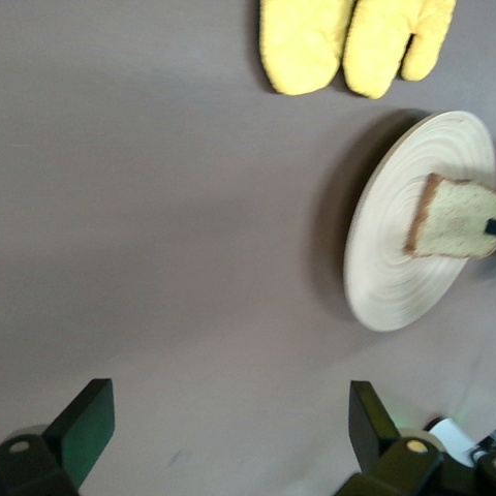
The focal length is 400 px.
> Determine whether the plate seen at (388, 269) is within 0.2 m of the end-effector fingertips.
No.
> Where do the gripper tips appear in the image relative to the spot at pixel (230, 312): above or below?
Below.
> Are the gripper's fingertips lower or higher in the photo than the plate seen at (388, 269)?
Lower.
